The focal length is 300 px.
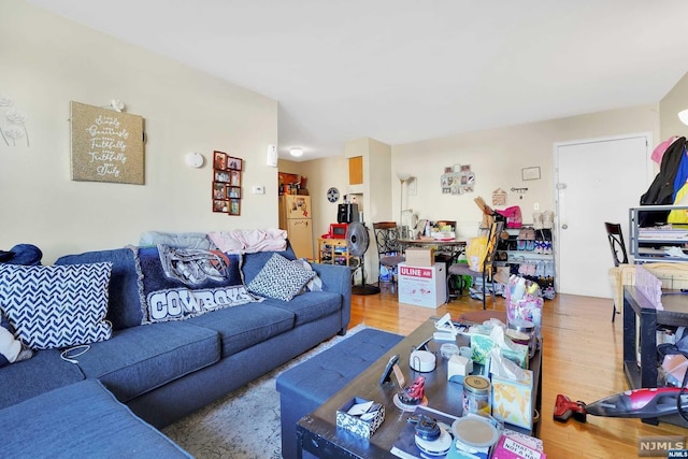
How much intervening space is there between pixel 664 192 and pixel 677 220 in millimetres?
263

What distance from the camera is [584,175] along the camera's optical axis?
3926 mm

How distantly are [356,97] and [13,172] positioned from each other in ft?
9.16

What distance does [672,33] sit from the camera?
7.20 feet

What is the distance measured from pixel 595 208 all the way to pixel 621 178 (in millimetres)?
435

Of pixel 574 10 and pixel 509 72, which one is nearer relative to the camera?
pixel 574 10

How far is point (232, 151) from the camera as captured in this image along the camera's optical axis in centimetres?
292

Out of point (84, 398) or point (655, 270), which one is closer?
point (84, 398)

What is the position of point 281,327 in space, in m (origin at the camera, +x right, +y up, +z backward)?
(-0.42, -0.65, -2.00)

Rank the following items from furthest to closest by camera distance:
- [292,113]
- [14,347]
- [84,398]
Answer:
1. [292,113]
2. [14,347]
3. [84,398]

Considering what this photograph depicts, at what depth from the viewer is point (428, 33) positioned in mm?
2152

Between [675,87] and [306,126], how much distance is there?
4.09 m

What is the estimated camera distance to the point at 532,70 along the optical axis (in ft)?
8.98

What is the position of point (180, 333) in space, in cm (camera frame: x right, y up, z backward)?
(-89, -57, -164)

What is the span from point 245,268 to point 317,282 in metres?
0.63

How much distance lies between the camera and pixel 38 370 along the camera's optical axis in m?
1.25

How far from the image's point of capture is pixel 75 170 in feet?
6.43

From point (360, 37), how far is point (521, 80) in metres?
1.77

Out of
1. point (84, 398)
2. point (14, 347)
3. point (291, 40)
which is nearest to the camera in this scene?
point (84, 398)

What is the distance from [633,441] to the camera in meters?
1.40

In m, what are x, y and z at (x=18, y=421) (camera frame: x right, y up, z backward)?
(-0.99, -0.58, -0.91)

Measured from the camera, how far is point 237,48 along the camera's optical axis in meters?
2.33

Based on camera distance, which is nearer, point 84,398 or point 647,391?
point 84,398
